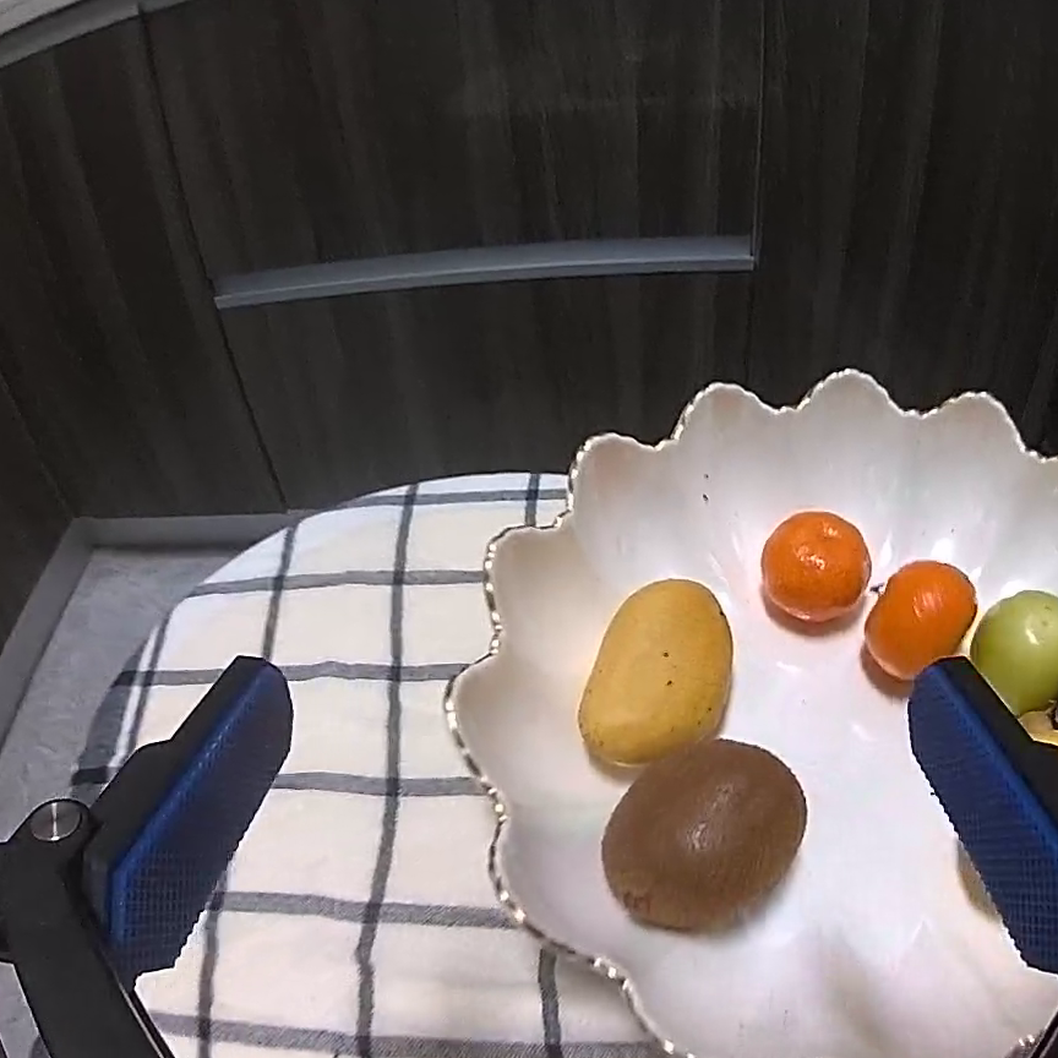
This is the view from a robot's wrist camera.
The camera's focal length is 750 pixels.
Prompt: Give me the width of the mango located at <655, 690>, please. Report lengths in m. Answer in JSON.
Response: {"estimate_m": 0.050}

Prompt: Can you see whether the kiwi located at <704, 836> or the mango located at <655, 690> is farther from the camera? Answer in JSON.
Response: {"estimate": "mango"}

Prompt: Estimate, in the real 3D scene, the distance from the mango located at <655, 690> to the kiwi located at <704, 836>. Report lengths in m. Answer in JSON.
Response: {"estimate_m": 0.064}

